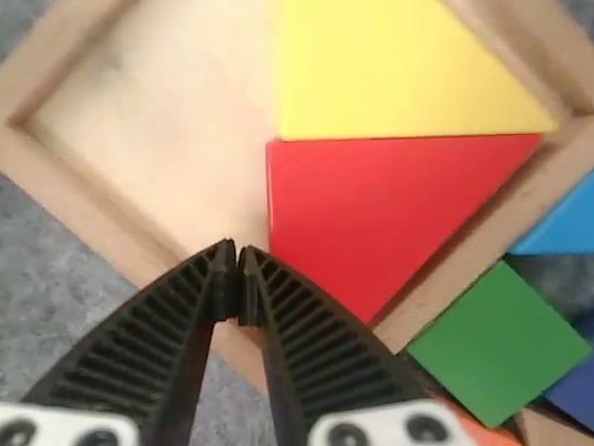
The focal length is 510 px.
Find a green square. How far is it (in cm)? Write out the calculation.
Pixel: (493, 340)
Endpoints: (453, 395), (545, 302)
Apparent size = sqrt((545 - 453)**2 + (395 - 302)**2) = 131 px
Physical size ~ 3.6 cm
Depth = focal length * physical size / apparent size = 510 * 3.6 / 131 = 14.0 cm
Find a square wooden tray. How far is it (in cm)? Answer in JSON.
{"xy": [54, 152], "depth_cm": 13.5}
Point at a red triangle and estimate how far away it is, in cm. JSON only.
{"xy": [377, 211], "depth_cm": 13.1}
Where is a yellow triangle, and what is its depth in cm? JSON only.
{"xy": [377, 32], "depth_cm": 12.4}
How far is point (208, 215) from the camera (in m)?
0.138
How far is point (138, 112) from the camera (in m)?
0.133
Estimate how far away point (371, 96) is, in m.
0.126
